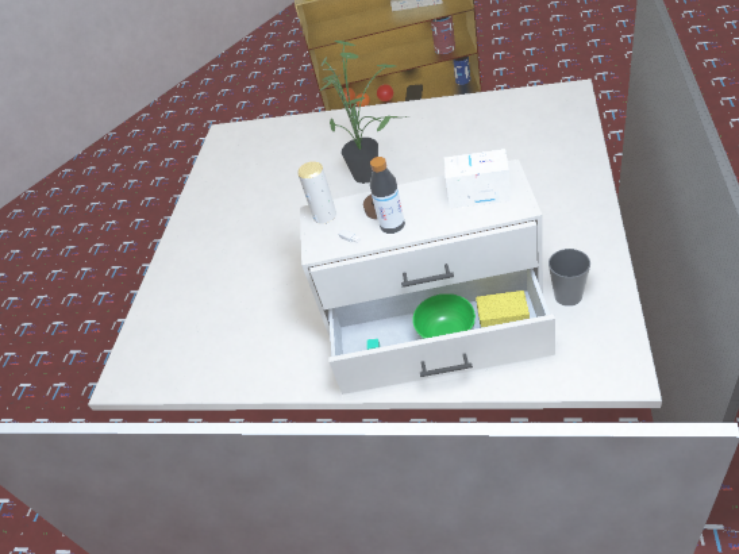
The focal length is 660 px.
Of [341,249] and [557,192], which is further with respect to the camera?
[557,192]

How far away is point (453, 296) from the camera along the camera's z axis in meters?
1.506

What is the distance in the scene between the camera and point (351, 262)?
1.349 m

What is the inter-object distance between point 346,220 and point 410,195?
0.488 feet

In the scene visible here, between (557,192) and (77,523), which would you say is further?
(557,192)

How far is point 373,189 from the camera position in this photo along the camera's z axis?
129.2cm

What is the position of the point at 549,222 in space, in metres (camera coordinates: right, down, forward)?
(0.454, -0.138, 1.699)

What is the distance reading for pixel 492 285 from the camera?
1.523 metres

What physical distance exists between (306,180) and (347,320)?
38.1 cm

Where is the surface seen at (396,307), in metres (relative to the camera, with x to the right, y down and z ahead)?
(0.063, 0.070, 1.545)

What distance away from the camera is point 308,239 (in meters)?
1.405

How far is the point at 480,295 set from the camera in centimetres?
154.2

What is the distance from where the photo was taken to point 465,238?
4.376 ft

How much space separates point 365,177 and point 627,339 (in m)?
0.862

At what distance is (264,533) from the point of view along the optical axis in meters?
1.341

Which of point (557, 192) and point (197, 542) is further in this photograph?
point (557, 192)

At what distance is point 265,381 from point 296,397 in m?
0.095
